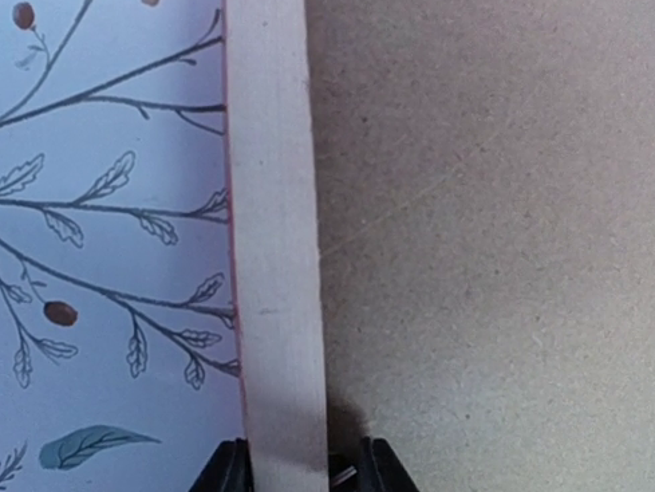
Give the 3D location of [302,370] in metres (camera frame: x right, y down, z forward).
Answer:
(-0.005, 0.025, 0.090)

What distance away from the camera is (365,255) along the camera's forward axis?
10.7 cm

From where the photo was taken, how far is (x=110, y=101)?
0.09 m

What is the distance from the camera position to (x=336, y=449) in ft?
0.35

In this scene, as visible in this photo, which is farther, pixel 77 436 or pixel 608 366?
pixel 608 366

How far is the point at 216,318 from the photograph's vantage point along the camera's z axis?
0.324 feet

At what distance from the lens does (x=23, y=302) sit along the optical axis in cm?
8.7

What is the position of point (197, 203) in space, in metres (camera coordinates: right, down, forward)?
(-0.028, -0.009, 0.096)

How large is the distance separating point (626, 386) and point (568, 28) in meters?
0.12

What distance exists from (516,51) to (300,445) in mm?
116

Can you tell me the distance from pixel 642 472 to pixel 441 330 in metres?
0.11

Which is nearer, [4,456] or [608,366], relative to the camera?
[4,456]

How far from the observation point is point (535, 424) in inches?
4.70

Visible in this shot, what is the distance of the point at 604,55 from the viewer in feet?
0.40

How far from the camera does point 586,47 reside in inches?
4.70

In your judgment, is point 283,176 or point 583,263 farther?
point 583,263

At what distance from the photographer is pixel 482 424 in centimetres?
11.5

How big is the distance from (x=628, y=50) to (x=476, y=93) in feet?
0.23

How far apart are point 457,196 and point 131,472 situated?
106 mm

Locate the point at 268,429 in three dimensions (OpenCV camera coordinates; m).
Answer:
(-0.012, 0.037, 0.087)

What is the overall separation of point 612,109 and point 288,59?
0.10 m
